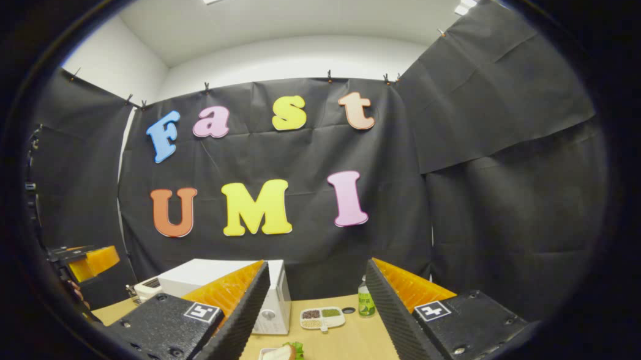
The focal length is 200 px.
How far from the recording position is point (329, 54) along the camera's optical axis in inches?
59.59

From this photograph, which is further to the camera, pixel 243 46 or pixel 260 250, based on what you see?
pixel 243 46

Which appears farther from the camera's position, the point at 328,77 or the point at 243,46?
the point at 243,46

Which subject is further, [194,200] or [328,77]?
[328,77]

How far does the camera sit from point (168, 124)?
0.840 meters

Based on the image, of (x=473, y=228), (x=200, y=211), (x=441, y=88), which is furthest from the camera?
(x=200, y=211)

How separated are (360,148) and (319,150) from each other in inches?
8.54

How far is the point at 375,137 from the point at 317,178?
0.396 metres

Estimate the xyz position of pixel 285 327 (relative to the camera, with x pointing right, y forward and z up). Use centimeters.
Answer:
(-10.3, 44.4, -53.0)

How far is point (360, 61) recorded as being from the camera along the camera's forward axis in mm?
1505

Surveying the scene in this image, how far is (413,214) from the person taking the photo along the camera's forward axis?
2.904 ft

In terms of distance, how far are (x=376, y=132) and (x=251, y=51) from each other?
1.623 meters

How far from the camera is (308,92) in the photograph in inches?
41.93

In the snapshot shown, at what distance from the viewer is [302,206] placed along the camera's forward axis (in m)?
0.923

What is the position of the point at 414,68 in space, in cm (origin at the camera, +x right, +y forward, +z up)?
(56.0, 87.4, 74.9)

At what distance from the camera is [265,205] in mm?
916

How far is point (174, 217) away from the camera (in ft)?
2.597

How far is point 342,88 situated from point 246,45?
1.437 m

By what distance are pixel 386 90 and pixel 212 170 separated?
1156mm

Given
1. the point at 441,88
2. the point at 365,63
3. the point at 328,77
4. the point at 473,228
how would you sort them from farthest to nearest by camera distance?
the point at 365,63, the point at 328,77, the point at 441,88, the point at 473,228

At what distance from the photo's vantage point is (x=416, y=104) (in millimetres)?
914

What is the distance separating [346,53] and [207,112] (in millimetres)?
1456

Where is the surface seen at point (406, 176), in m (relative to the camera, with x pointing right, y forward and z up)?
(0.438, 0.932, 0.020)
